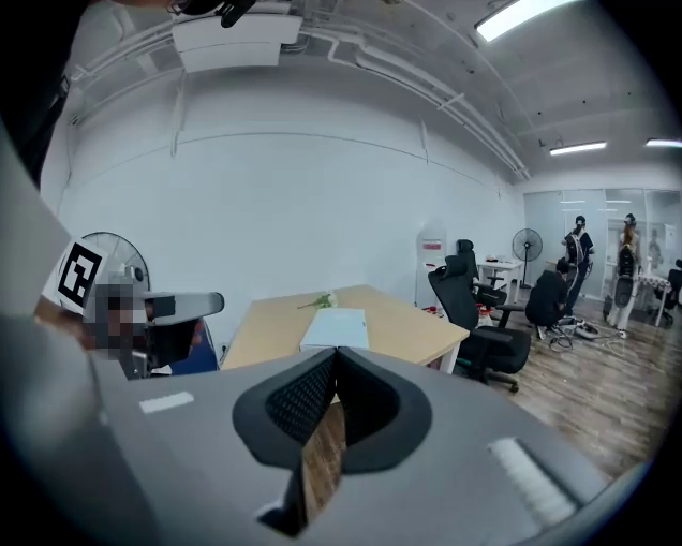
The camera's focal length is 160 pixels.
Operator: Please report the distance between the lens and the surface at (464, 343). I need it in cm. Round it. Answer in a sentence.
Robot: The surface at (464, 343) appears at a camera distance of 92 cm.
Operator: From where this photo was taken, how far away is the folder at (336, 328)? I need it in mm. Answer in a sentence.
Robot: The distance between the lens and the folder at (336, 328) is 630 mm.
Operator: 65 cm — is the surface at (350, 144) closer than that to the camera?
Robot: No
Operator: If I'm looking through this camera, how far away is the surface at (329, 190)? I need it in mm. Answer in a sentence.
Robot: Measured from the camera, the surface at (329, 190) is 1238 mm away.
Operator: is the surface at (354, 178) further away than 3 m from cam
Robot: No
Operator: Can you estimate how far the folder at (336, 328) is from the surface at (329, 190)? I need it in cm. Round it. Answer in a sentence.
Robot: Measured in 3D, the distance from the surface at (329, 190) to the folder at (336, 328) is 109 cm.
